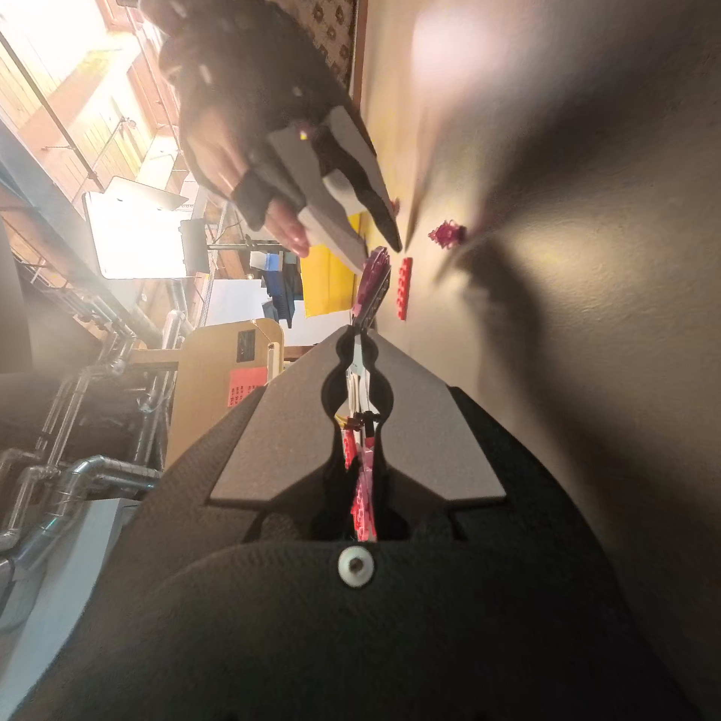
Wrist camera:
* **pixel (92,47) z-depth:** 3.709 m
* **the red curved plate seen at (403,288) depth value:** 0.231 m
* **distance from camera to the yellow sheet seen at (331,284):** 0.594 m
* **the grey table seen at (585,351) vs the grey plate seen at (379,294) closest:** the grey table
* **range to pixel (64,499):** 2.256 m
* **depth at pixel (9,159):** 1.852 m
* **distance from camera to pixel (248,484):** 0.067 m
